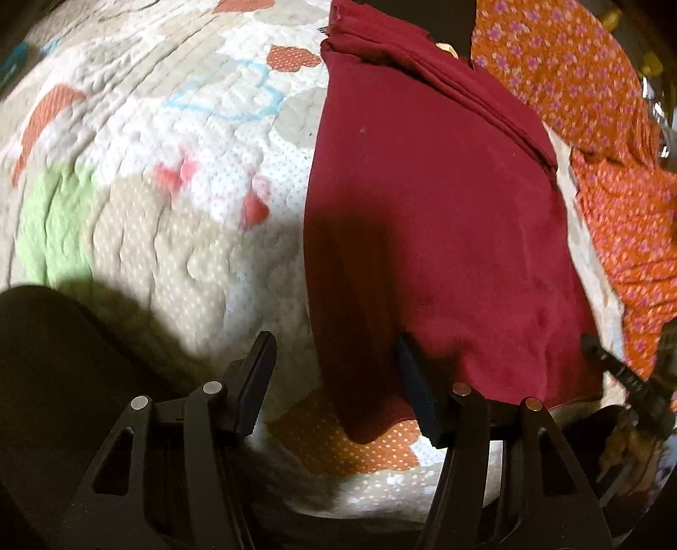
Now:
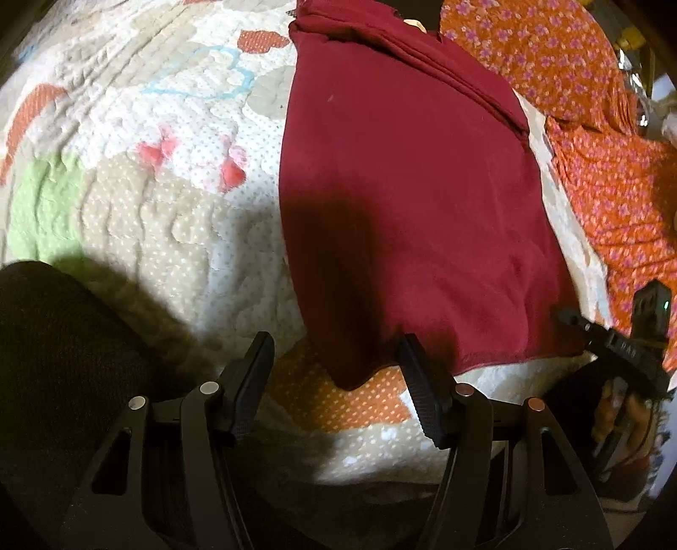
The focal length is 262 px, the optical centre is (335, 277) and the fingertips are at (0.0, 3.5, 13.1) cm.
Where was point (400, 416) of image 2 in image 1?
[407, 464]
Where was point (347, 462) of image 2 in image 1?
[350, 501]
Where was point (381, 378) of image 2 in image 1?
[393, 429]
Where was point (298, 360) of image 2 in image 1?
[311, 409]
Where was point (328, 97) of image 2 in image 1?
[360, 128]
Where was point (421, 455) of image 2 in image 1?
[424, 498]
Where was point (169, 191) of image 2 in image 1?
[187, 222]
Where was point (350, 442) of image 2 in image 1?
[355, 485]
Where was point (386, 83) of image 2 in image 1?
[417, 112]
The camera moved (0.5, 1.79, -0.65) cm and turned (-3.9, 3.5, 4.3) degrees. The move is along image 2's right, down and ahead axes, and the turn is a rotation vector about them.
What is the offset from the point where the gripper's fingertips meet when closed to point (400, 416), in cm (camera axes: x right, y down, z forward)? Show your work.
Same point in image 1: (407, 464)
Lens distortion: too large to triangulate
Depth ≈ 15.9 cm
Right of the camera ≈ 4.5 cm
Down from the camera ≈ 9.6 cm
Offset = (right, down, depth) - fingertips = (4.5, 9.6, 15.9) - (0.0, 3.5, 13.1) = (4.5, 6.1, 2.8) cm
Between the fingers? no
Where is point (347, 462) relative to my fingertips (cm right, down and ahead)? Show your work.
Same point in image 1: (350, 501)
Lens distortion: too large to triangulate
Depth ≈ 14.9 cm
Right of the camera ≈ 0.8 cm
Down from the camera ≈ 12.9 cm
Offset = (right, down, depth) - fingertips = (0.8, 12.9, 14.9) - (0.0, 3.5, 13.1) = (0.8, 9.4, 1.8) cm
Between the fingers? no
